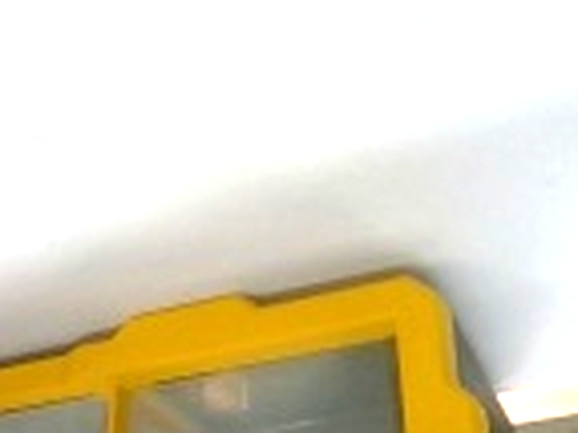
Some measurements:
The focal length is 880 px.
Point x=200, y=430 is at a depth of 33.0 centimeters.
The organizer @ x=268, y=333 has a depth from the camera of 32.6 centimeters.
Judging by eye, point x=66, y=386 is 35.7 centimeters from the camera.
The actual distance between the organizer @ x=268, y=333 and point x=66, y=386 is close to 9.3 centimeters.
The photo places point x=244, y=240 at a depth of 31.1 centimeters.
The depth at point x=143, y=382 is 35.0 centimeters.
